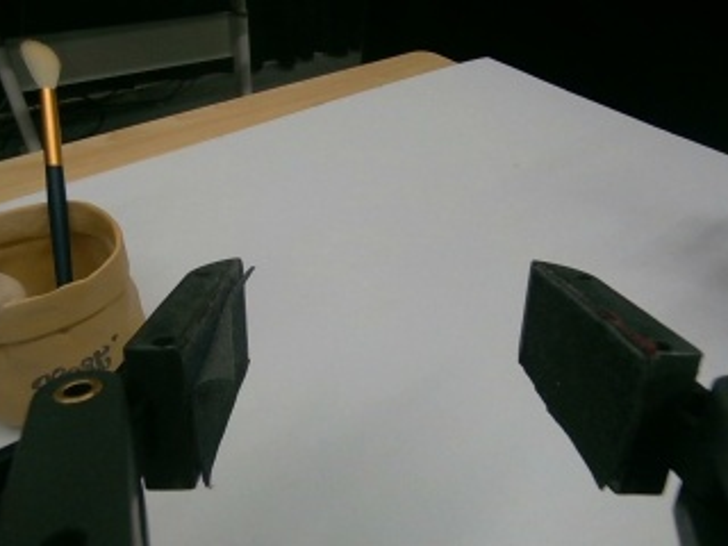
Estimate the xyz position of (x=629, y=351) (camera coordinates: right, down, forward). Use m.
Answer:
(0.038, 0.011, 0.073)

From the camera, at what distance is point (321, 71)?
7.358 feet

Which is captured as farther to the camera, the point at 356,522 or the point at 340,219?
the point at 340,219

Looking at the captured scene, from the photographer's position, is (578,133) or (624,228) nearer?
(624,228)

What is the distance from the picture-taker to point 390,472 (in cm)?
22.7

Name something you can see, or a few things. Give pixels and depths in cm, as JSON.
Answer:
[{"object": "pot", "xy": [46, 326], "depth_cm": 18.8}]

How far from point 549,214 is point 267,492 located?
30.0 cm

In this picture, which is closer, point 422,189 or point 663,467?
point 663,467

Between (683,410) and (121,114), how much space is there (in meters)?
2.05

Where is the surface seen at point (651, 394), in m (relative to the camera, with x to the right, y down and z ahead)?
(0.040, 0.017, 0.070)

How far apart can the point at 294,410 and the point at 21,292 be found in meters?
0.13

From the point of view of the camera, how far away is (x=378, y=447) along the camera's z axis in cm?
23.6

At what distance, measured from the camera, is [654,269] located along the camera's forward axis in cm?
36.3

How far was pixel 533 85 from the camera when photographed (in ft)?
1.96

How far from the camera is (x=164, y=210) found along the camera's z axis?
13.73 inches

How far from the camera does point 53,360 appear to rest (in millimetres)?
199

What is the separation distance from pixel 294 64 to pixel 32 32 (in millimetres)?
1107

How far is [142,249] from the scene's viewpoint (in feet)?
1.04
